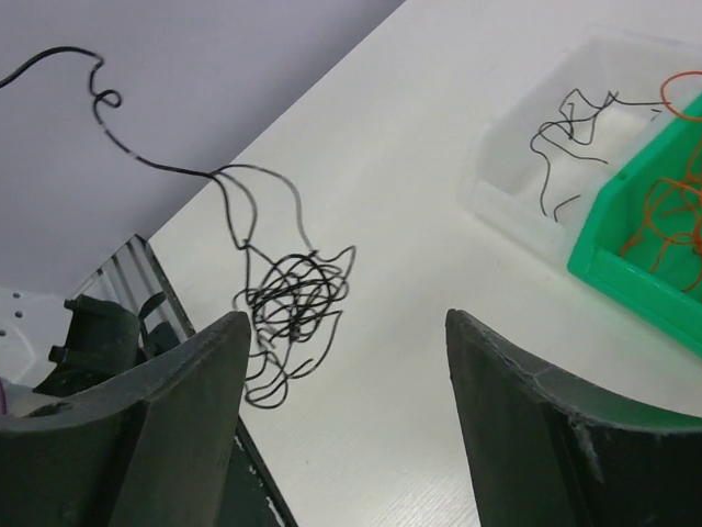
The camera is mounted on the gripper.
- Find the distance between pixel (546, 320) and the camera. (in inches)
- Approx. 14.5 inches.
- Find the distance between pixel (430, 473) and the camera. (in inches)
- Approx. 13.7 inches.
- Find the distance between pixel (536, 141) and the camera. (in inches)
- Approx. 16.8 inches.
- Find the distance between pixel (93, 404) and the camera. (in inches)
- Approx. 3.0 inches.
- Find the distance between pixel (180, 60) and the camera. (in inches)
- Approx. 25.0 inches.
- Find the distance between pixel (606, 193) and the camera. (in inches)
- Approx. 12.5 inches.
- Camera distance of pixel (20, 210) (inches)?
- Approx. 24.3 inches.
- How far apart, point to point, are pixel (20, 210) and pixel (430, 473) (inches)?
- Approx. 23.9 inches.
